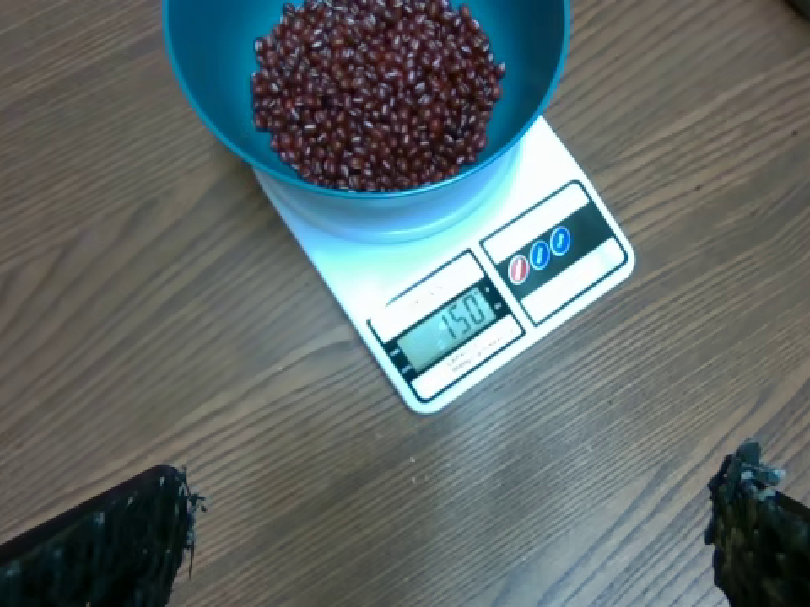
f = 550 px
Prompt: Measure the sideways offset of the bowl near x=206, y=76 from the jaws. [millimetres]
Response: The lateral move that lines the hand up with the bowl near x=206, y=76 is 108 mm left.

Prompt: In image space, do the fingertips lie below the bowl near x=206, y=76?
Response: Yes.

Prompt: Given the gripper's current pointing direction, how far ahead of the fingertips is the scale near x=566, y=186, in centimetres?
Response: The axial distance from the jaws to the scale near x=566, y=186 is 23.1 cm.

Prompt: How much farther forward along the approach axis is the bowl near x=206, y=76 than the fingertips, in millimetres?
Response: The along-axis distance from the fingertips to the bowl near x=206, y=76 works out to 183 mm.

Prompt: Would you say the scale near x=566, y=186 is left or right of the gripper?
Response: Horizontally, the scale near x=566, y=186 is offset from the gripper to the right.

